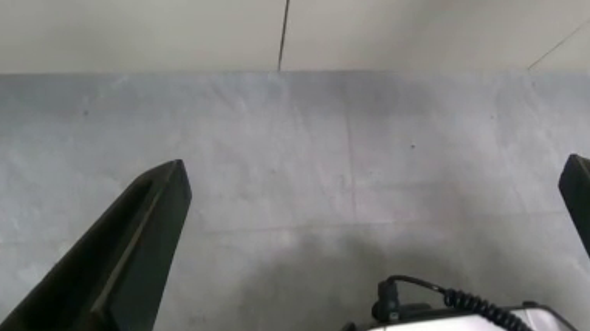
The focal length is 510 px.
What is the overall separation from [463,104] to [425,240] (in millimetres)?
256

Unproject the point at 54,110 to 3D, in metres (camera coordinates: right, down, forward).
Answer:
(-0.363, -0.082, 0.813)

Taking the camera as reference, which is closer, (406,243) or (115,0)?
(115,0)

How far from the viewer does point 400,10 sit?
0.612m

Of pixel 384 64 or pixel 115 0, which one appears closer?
pixel 115 0

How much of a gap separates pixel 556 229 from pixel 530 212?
58 millimetres

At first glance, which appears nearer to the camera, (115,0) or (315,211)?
(115,0)

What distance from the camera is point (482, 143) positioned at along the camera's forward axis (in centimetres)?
88.2

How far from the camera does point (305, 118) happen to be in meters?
0.855

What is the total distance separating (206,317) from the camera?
30.72 inches

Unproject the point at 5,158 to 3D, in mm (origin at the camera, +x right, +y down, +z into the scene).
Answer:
(-426, -9, 792)

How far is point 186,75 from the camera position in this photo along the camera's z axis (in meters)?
0.849

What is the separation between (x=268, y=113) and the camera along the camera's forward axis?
0.849 meters

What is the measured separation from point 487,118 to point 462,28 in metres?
0.275

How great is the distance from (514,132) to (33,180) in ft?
2.616

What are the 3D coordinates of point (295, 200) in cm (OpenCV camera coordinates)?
(0.1, 5.7, 82.8)

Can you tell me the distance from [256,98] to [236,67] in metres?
0.120

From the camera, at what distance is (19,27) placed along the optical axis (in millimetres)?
604

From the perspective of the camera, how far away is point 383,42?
27.25 inches

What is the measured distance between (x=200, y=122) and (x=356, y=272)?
13.74 inches

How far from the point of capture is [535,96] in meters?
0.913
